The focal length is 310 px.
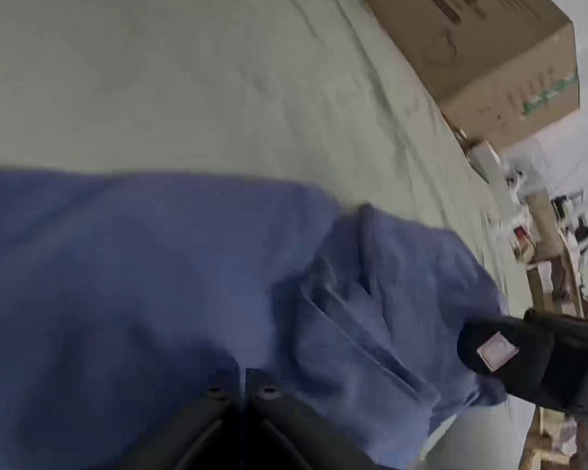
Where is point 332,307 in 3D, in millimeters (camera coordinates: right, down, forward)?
(22, 39, 165)

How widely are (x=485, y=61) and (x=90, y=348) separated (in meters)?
0.95

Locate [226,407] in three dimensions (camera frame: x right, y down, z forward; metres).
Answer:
(-0.018, 0.049, 0.077)

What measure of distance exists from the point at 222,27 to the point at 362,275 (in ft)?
0.78

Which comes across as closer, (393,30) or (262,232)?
(262,232)

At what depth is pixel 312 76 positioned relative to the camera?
29.2 centimetres

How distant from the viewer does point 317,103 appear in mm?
273

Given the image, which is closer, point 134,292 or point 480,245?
point 134,292

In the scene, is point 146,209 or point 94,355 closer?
point 94,355

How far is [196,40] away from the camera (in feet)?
0.66

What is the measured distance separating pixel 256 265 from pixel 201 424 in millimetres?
96

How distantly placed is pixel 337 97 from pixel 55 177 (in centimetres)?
28.3

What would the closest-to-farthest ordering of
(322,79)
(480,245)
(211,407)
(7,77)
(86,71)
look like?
(211,407) < (7,77) < (86,71) < (322,79) < (480,245)

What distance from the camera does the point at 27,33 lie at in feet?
0.36

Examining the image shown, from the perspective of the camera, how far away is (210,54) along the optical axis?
0.20 metres

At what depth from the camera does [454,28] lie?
693 mm

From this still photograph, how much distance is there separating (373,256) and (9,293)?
198 mm

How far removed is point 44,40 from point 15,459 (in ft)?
0.71

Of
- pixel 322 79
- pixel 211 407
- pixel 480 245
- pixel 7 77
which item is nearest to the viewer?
pixel 211 407

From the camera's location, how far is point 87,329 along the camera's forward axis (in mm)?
95

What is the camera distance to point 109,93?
5.36 inches

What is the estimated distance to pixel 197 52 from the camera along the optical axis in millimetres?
196

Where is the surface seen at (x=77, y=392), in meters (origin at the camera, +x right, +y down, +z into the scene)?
(-0.078, 0.059, 0.084)
